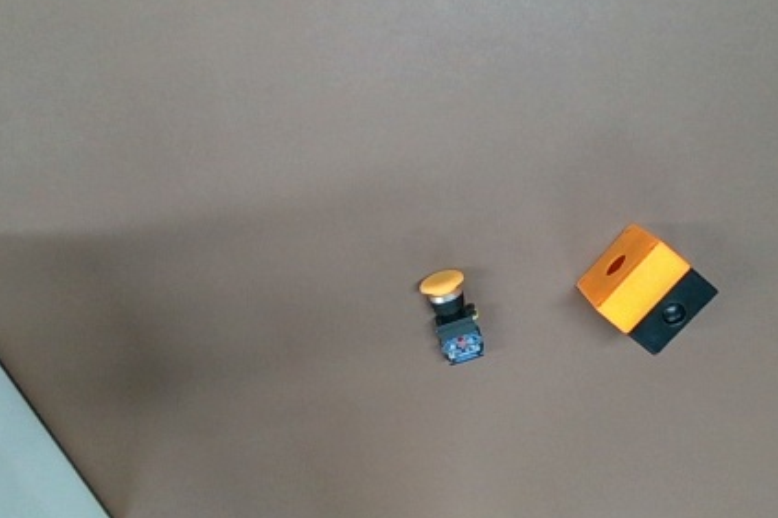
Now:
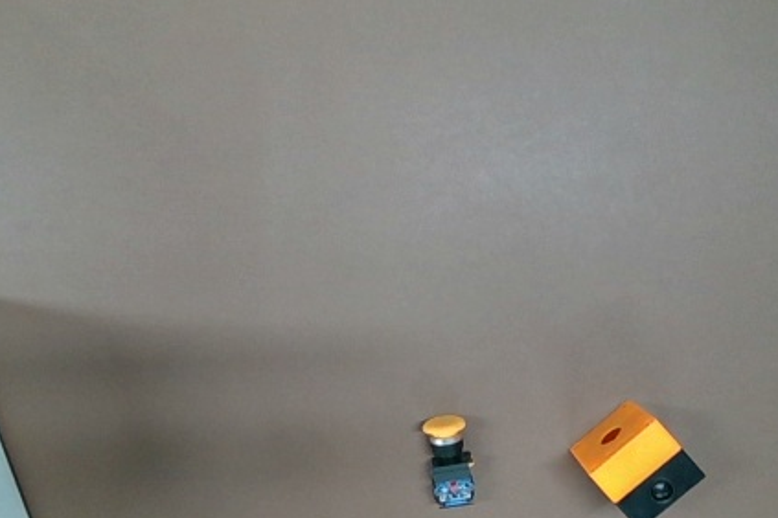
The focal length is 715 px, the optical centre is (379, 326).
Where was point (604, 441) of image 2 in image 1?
[609, 271]
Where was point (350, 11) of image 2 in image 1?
out of view
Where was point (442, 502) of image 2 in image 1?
[452, 358]
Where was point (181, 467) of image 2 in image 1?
[187, 367]
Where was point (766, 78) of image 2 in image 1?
out of view
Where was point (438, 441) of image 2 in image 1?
[438, 299]
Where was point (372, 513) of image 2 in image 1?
[385, 380]
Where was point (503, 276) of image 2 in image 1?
[480, 113]
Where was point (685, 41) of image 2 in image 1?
out of view
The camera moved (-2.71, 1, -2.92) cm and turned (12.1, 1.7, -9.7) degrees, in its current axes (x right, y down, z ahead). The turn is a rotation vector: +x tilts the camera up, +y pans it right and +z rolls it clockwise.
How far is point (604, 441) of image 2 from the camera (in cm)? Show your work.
Same point in image 1: (609, 271)
Lens distortion: small
Without the rotation = (609, 271) rotated by (-12.1, -1.7, 9.7) degrees = (582, 460)
Shift in x = 582 - 604 = -22 px
Pixels from centre = 582 - 379 = 203 px
Depth = (focal length * move right - pixels from centre * move ahead) / shift = (715 * (-2.71) - 203 * (-2.92)) / (-22) = (-1937.65 - (-592.76)) / (-22) = -1344.89 / (-22) = 61.1 cm
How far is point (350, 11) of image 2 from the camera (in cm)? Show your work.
Same point in image 1: out of view, so can't triangulate
Depth by eye ~ 60.7 cm
